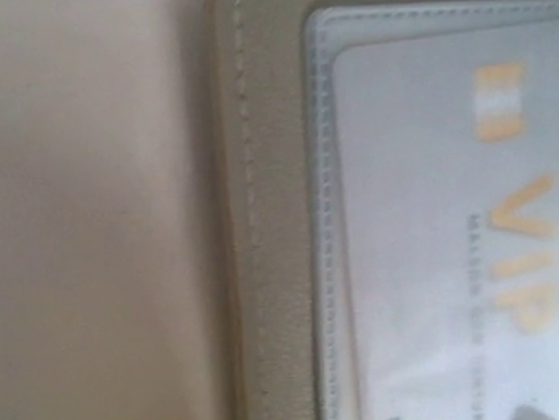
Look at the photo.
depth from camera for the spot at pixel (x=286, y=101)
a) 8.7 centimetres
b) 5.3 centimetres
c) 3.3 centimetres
a
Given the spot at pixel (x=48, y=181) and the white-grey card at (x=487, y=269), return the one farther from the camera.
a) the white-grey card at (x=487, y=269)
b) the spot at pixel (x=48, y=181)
a
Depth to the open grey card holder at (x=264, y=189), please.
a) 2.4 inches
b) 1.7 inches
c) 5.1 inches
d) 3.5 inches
d
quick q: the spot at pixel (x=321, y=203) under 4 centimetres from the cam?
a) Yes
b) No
b
